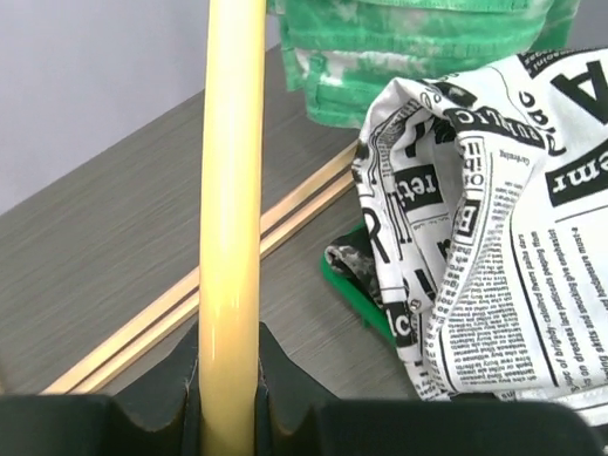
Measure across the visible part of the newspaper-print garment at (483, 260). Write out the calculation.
Real span ≈ 20.5 cm
Edge pixels: (483, 68), (483, 392)
Apparent span = 392 - 68 = 324 px
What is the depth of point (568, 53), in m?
0.301
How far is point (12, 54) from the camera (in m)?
0.518
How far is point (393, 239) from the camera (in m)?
0.325
